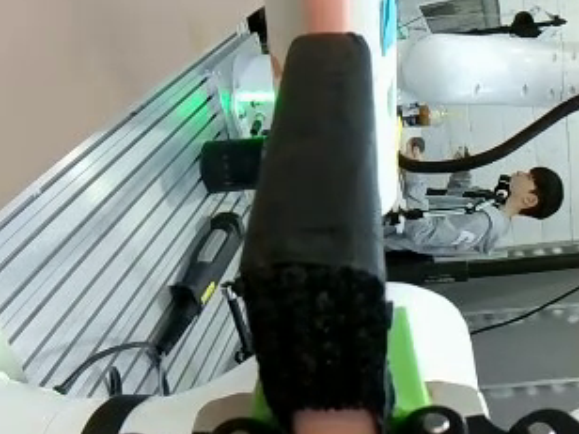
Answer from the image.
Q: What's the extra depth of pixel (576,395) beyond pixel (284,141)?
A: 3145 mm.
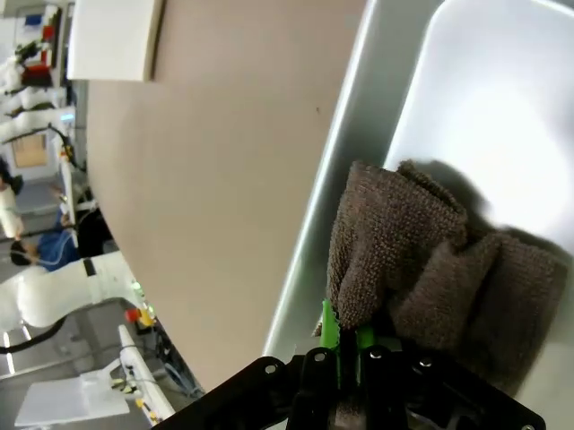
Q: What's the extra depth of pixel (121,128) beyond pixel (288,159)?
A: 251 mm.
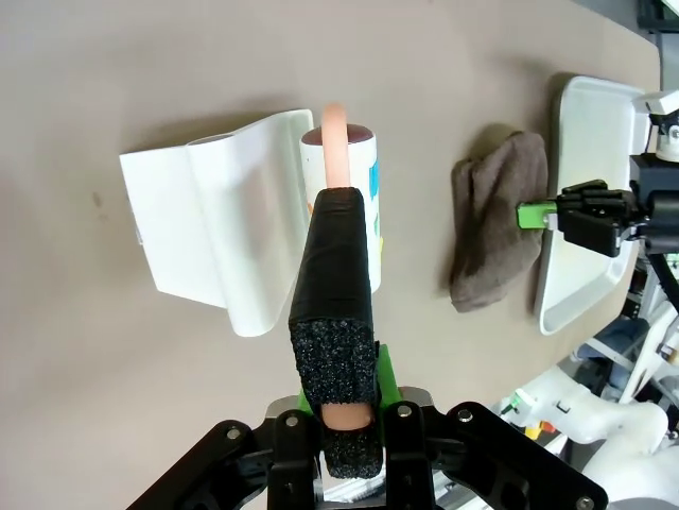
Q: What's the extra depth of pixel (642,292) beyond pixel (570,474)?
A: 1453 mm.
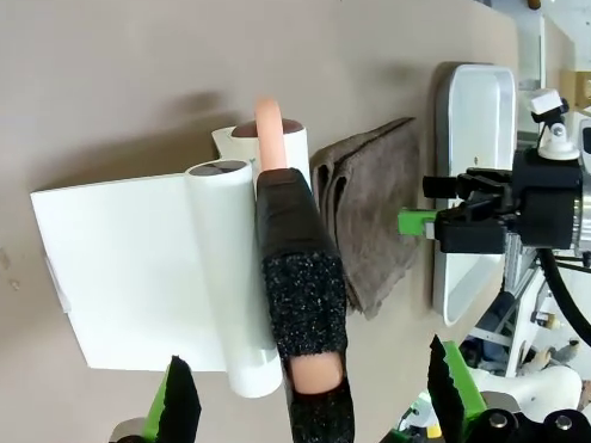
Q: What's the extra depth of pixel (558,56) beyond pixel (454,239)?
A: 1403 mm.
